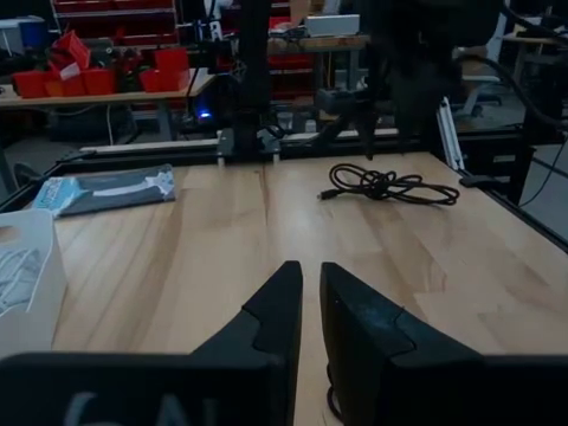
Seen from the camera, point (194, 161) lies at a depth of 76.8 cm.
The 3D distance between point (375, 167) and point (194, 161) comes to 35.4 cm.
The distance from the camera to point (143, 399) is 3.4 cm.
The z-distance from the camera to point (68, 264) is 45.6 cm.
